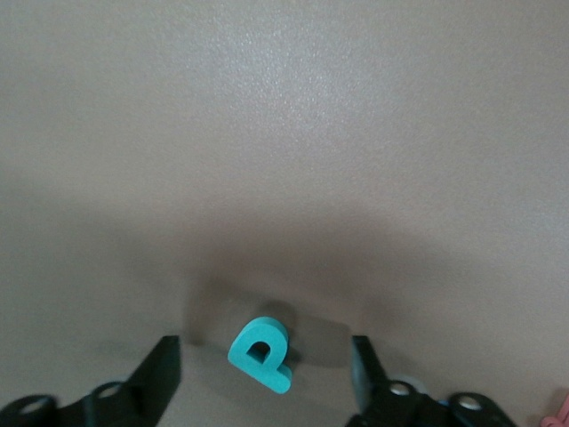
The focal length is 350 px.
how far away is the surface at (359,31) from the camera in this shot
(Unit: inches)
About 5.3 inches
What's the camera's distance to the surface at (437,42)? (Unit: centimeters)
About 13.5 centimeters
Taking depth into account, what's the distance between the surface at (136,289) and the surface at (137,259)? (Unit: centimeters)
About 1.4 centimeters
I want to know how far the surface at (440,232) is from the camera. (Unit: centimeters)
About 14.6 centimeters
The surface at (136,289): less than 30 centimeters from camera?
Yes
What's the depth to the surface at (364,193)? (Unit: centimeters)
About 14.5 centimeters
